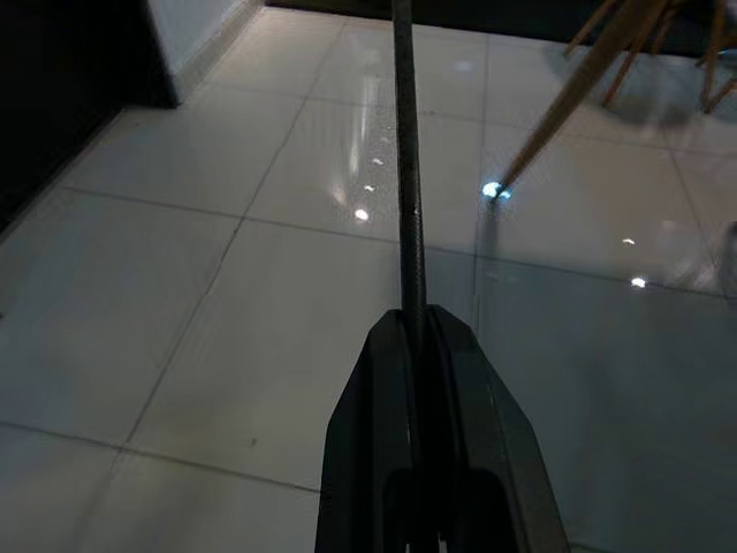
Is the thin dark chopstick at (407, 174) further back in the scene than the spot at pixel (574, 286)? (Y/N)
N
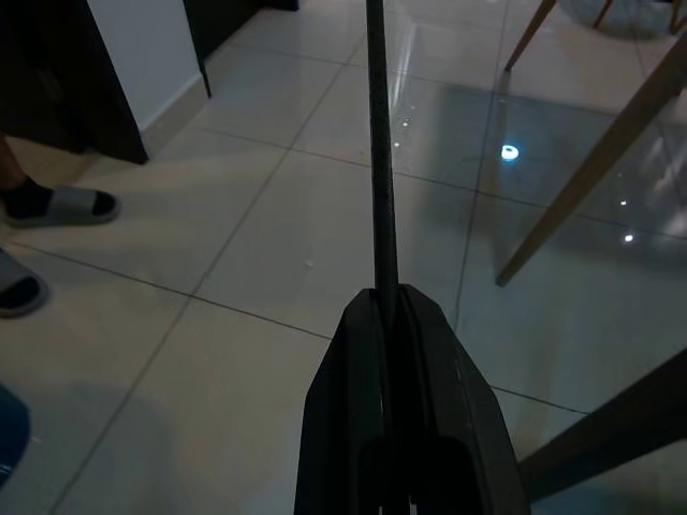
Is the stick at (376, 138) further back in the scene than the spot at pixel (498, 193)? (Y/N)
N
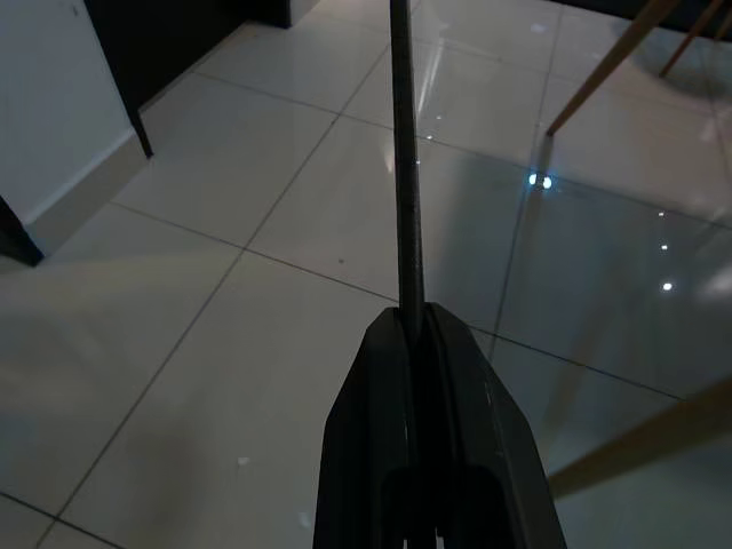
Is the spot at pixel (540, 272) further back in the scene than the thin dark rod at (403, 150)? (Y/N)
Y
